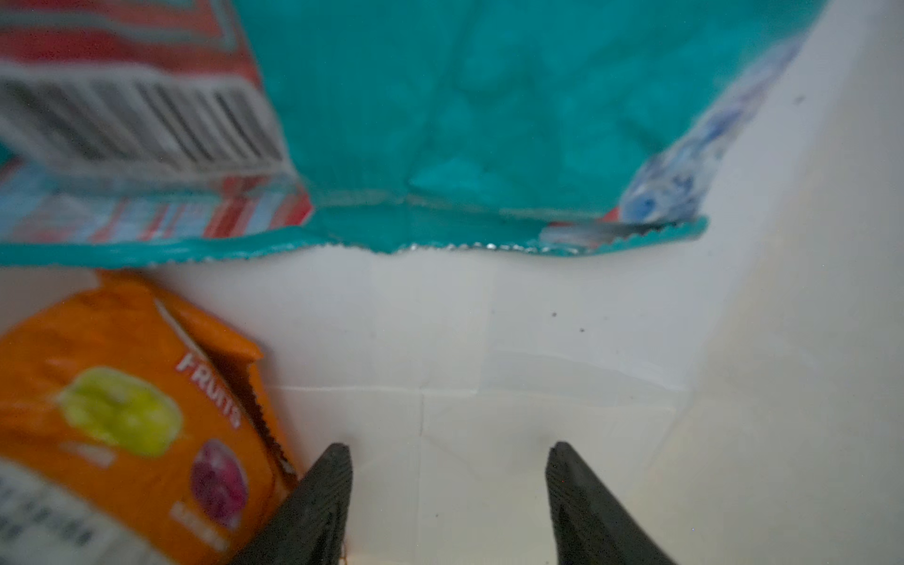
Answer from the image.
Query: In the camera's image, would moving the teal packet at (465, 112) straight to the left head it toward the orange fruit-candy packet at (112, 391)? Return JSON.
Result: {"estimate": "yes"}
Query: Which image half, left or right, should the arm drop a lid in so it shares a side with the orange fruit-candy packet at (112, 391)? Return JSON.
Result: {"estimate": "left"}
